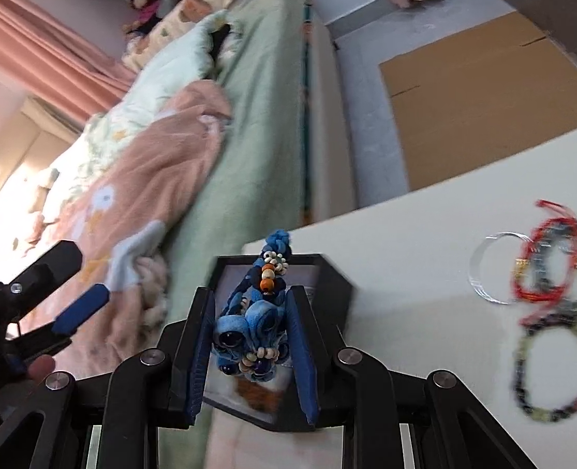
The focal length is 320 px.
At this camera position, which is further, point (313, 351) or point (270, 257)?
point (270, 257)

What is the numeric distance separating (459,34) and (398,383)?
132.3 centimetres

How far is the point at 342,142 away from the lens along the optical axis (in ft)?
2.684

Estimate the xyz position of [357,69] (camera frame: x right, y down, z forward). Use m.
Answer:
(0.310, -0.687, 1.203)

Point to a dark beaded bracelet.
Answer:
(553,372)

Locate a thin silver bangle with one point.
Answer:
(488, 269)

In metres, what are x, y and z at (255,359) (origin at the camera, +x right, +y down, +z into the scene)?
(-0.011, 0.045, 0.107)

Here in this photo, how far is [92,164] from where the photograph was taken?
0.974 m

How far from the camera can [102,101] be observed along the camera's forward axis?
5.651 feet

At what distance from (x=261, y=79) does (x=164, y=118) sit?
21.2cm

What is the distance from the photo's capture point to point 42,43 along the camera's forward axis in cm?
123.6

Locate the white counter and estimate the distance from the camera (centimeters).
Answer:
[424, 274], 21.7 centimeters

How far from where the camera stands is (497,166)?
0.212 metres

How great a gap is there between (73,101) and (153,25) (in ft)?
2.559

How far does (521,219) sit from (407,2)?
1448mm

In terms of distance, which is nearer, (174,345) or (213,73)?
(174,345)

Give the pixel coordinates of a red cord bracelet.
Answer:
[546, 259]

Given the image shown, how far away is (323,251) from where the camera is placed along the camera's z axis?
284 millimetres

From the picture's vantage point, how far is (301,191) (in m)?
0.521

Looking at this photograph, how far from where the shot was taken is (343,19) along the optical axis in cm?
135.1

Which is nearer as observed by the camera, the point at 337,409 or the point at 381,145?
the point at 337,409
